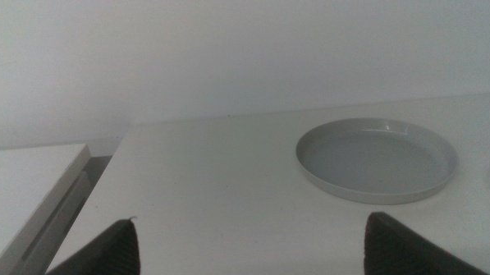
Question: Check whether the grey bowl at (379, 161) lies right of the TCP.
Answer: Yes.

Question: Tell me whether the jaws would still fall short of the grey bowl at (379, 161) once pushed 7 inches along their axis.
Answer: Yes.

